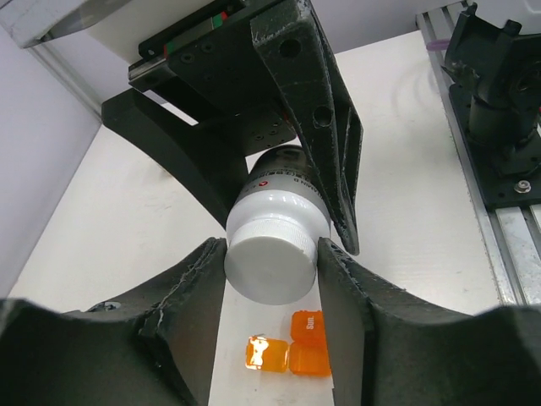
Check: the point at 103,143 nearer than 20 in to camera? No
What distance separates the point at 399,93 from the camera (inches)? 18.8
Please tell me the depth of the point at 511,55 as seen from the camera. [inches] 10.4
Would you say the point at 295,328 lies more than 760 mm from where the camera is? No
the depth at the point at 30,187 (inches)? 24.9
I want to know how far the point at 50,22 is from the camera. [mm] 94
